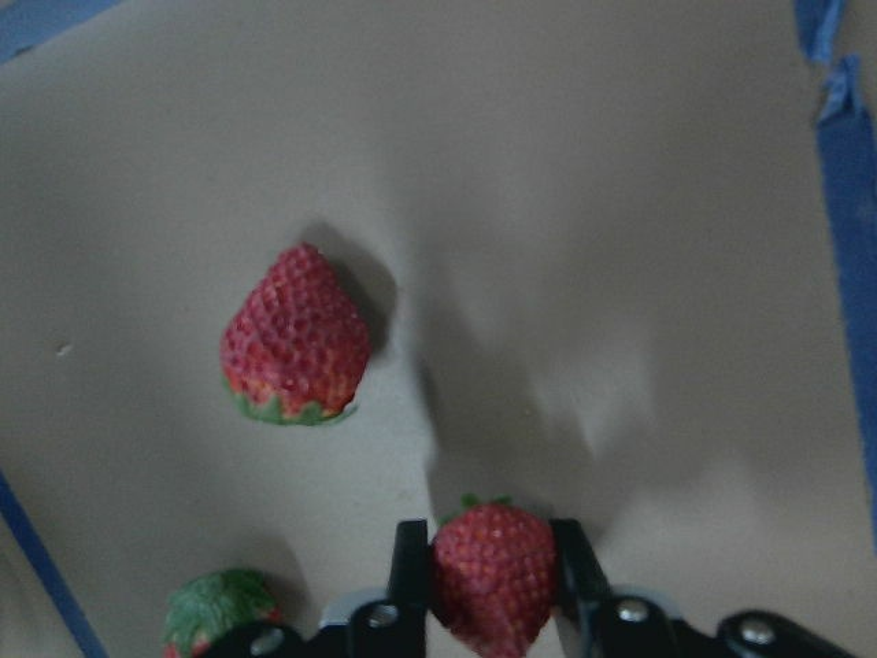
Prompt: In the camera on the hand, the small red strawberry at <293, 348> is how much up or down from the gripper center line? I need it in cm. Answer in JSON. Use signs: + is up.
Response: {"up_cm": 5.7}

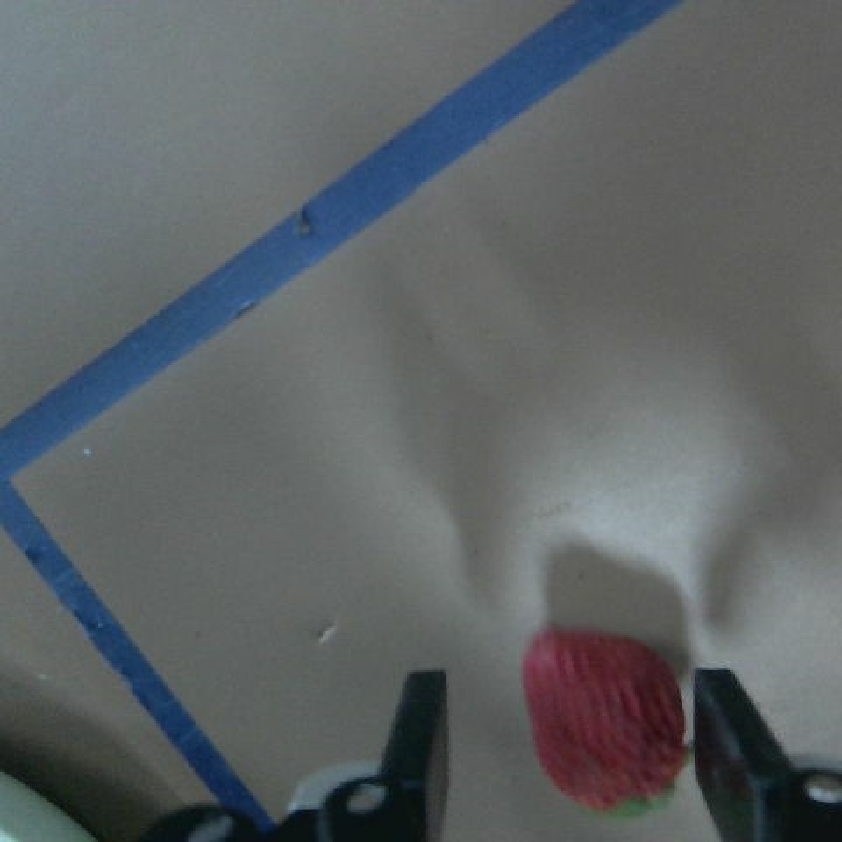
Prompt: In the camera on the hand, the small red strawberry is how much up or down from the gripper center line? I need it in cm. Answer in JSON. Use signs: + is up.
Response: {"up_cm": 0.4}

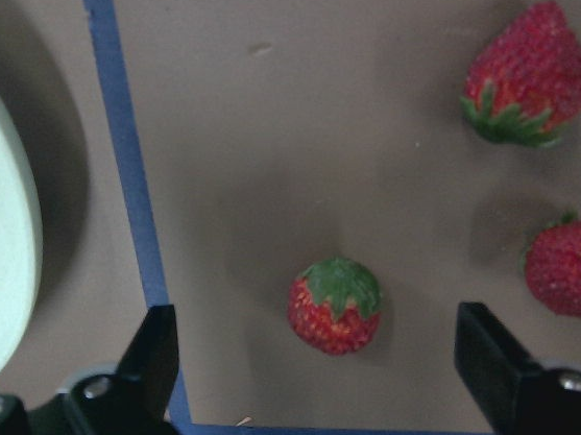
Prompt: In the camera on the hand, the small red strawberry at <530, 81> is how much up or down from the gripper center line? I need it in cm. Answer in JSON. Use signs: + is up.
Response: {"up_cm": 7.4}

